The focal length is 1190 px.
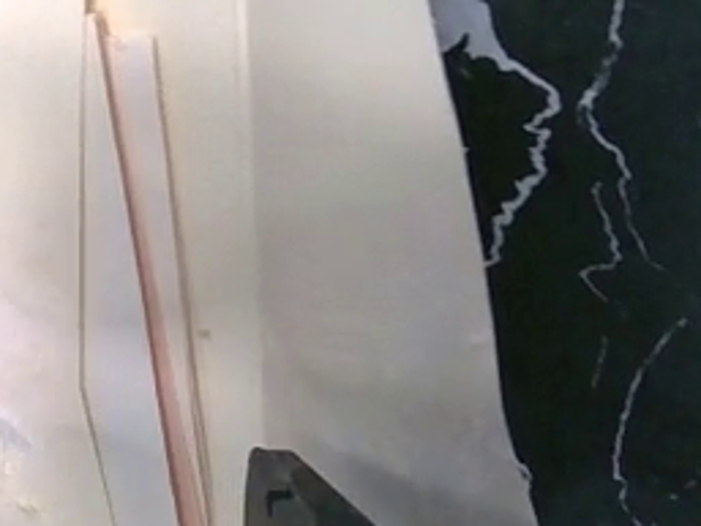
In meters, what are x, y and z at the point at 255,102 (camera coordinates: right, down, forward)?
(-0.013, -0.022, 0.161)

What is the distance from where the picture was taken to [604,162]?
0.16 m

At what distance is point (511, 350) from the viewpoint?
169 millimetres

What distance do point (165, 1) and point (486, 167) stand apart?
0.05m

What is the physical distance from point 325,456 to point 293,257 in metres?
0.03

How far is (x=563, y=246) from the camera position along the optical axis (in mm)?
161

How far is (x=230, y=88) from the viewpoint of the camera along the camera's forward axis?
0.16 metres

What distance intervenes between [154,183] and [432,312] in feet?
0.14

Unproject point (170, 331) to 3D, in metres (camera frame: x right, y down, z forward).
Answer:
(-0.028, 0.010, 0.178)

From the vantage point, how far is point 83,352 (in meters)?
0.18

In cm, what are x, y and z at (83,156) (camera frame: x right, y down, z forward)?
(-3.9, -1.6, 17.1)

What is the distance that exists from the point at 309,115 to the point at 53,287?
0.167 feet

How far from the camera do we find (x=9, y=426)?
19.4cm

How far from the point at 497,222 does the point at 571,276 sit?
0.01 meters

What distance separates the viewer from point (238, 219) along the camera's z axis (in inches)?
6.62

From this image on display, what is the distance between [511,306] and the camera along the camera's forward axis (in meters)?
0.17

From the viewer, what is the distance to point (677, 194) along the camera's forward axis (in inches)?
6.11
